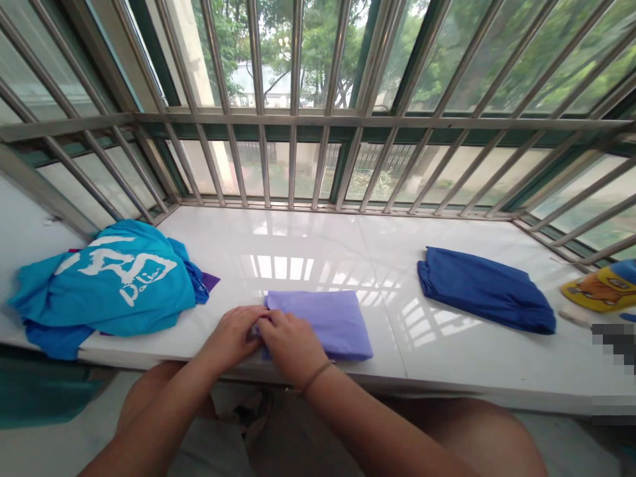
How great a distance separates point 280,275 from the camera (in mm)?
1471

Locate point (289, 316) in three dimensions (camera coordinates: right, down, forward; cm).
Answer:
(-5.7, 19.4, 39.1)

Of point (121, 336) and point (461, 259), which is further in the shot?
point (461, 259)

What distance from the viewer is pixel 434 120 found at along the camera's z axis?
2.007ft

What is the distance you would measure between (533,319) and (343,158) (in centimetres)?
77.2

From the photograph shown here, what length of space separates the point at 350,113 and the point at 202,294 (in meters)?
0.774

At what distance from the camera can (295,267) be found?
1.324m

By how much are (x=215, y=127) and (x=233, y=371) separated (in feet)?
3.380

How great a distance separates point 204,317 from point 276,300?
7.08 inches

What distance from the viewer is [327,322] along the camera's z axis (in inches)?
17.52

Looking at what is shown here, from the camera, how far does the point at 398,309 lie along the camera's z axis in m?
1.269

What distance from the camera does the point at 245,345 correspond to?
38.8cm

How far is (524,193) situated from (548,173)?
10.5 cm

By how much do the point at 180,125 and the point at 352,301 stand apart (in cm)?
87.1

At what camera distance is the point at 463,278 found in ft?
2.080

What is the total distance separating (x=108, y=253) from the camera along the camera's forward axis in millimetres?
448

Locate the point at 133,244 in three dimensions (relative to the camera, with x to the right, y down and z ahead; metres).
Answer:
(-0.527, 0.024, 0.516)

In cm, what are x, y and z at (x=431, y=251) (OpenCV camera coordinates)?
(34.6, 5.2, 70.8)

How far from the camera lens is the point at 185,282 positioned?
1.562ft

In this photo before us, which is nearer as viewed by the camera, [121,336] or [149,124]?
[121,336]
